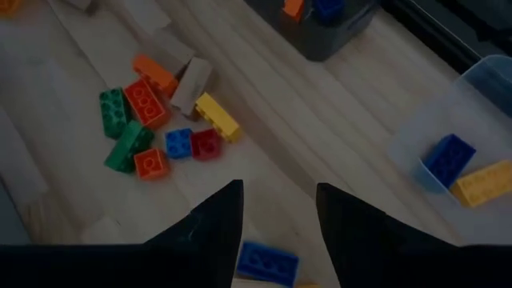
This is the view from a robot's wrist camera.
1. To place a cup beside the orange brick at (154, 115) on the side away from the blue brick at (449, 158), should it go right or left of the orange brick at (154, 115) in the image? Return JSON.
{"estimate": "left"}
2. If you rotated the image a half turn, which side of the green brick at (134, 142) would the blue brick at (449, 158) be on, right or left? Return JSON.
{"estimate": "left"}
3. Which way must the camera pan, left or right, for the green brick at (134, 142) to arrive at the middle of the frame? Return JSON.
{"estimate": "left"}
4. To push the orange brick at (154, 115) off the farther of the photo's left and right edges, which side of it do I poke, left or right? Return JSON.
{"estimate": "left"}
